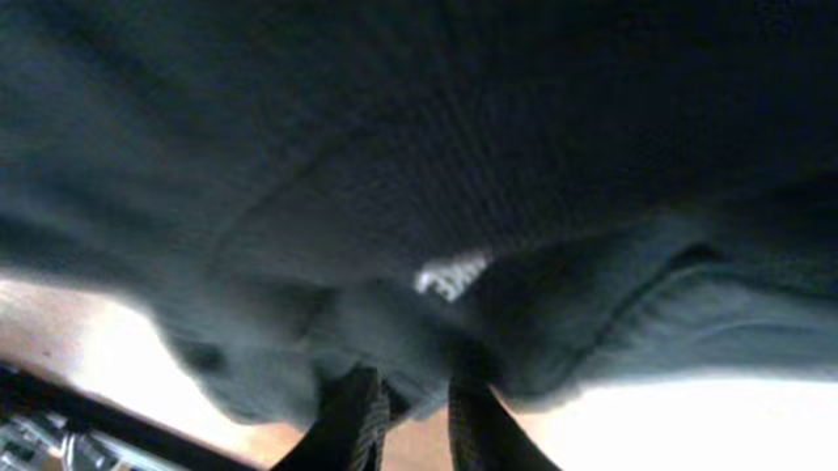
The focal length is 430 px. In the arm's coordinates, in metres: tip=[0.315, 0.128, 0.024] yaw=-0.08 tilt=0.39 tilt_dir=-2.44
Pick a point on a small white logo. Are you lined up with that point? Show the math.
Small white logo: at (447, 276)
Spot straight below the gripper: (449, 283)
Offset right in the image ≈ -0.001 m
Offset up in the image ≈ 0.001 m
Image right, in the arm's axes = (cos(yaw), sin(yaw)) = (cos(-0.08), sin(-0.08)) = (0.997, -0.080)
Image up, in the arm's axes = (-sin(yaw), cos(yaw)) = (0.080, 0.997)
Move = offset right × image right + offset up × image up = -0.001 × (0.997, -0.080) + 0.001 × (0.080, 0.997) = (-0.001, 0.001) m
New position = tip + move = (0.315, 0.128) + (-0.001, 0.001) = (0.314, 0.129) m
Distance to move = √((-0.001)² + 0.001²) = 0.001 m
Lined up (within 0.02 m)? 0.001 < 0.02, so yes
